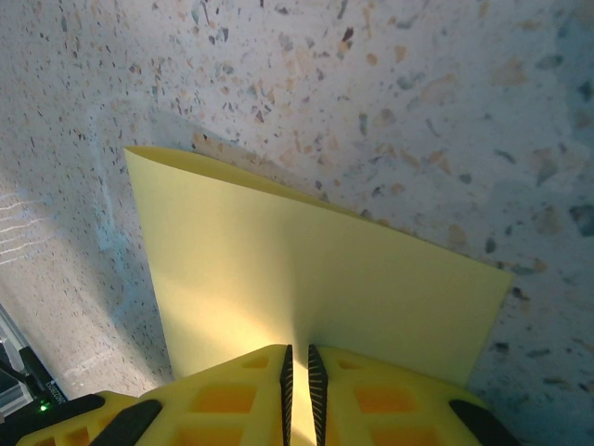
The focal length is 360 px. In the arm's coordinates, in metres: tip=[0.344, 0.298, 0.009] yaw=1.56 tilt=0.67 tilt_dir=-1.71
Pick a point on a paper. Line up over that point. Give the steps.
Paper: pixel (258, 264)
Where the gripper would land: (304, 360)
Error right in the image ≈ -0.013 m
Error up in the image ≈ 0.025 m
Image right, in the arm's axes = (cos(yaw), sin(yaw)) = (cos(1.56), sin(1.56)) = (0.011, 1.000)
Image up, in the arm's axes = (-sin(yaw), cos(yaw)) = (-1.000, 0.011)
Move = error right × image right + error up × image up = -0.013 × (0.011, 1.000) + 0.025 × (-1.000, 0.011) = (-0.025, -0.013) m
Goal = tip + move = (0.344, 0.298) + (-0.025, -0.013) = (0.319, 0.285) m
Length of the move = √((-0.025)² + (-0.013)²) = 0.028 m
Lined up already (within 0.02 m)? 0.028 ≥ 0.02, so no
